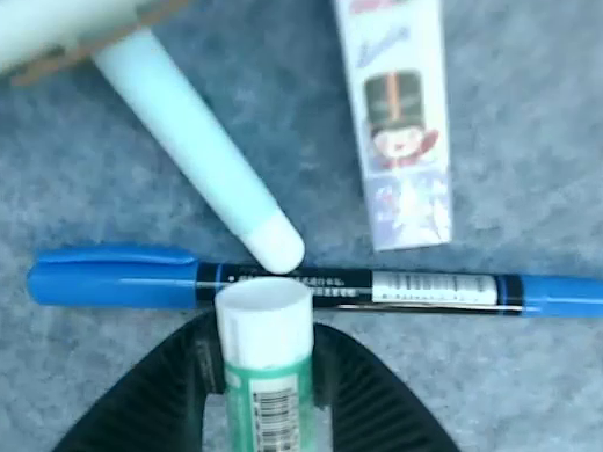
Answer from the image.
Which is closer to the camera if you compare the surface at <33, 254> and the surface at <378, 227>?
The surface at <378, 227>
Estimate the real-world distance between the surface at <378, 227> and the surface at <309, 124>.
About 2.6 centimeters
Which has the larger distance to the camera, the surface at <407, 49> or the surface at <309, 124>?
The surface at <309, 124>
